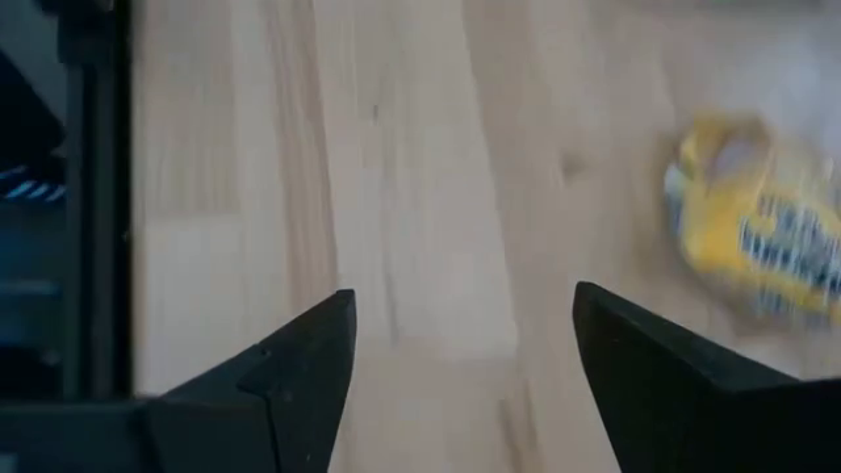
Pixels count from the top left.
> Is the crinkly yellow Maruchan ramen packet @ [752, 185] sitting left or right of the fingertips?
My answer: right.
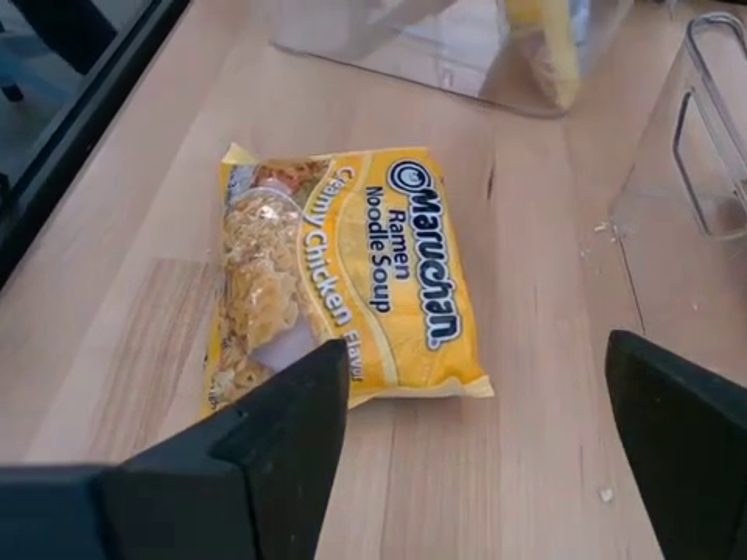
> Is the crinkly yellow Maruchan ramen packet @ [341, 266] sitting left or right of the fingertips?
My answer: left.
